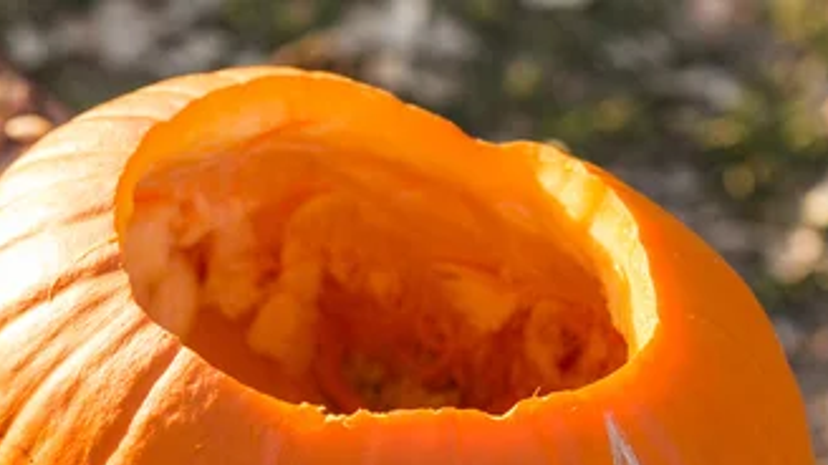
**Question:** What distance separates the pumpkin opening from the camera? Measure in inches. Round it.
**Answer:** 28 inches.

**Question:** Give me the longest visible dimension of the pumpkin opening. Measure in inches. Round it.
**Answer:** 7 inches.

